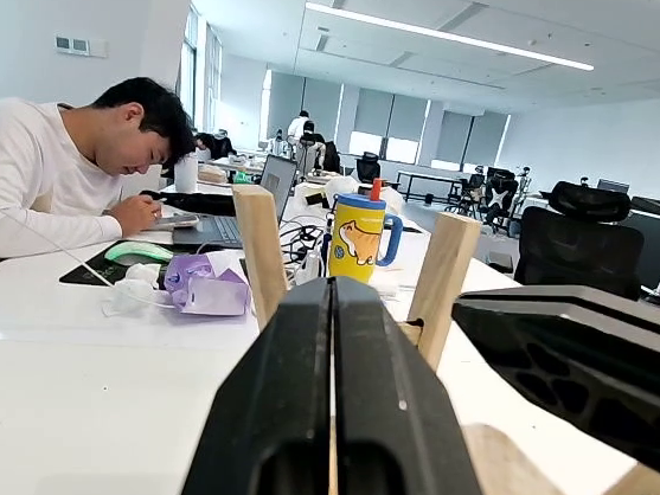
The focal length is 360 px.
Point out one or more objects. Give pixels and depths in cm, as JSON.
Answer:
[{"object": "yellow cup", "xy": [359, 235], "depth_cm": 58.5}]

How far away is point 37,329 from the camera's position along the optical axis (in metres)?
0.452

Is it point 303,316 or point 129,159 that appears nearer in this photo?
point 303,316

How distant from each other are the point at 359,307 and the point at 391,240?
0.603 meters

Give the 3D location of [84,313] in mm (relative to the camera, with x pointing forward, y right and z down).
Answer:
(505, -349, 94)

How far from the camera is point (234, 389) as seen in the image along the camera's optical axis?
0.196 feet

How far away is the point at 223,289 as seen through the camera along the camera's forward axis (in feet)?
1.745

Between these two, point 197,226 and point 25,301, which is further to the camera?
point 197,226

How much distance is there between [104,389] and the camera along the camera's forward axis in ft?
1.208

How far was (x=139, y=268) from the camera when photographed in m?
0.599

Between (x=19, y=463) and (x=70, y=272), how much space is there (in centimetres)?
43.1

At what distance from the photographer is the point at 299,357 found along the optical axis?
62 mm

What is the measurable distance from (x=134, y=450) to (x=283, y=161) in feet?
2.728

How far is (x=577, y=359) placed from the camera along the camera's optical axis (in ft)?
0.290

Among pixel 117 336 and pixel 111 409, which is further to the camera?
pixel 117 336

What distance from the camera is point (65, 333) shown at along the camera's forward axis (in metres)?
0.453

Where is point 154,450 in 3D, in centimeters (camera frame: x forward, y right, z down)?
(30.5, -15.3, 17.8)

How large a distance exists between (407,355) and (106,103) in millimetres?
1060
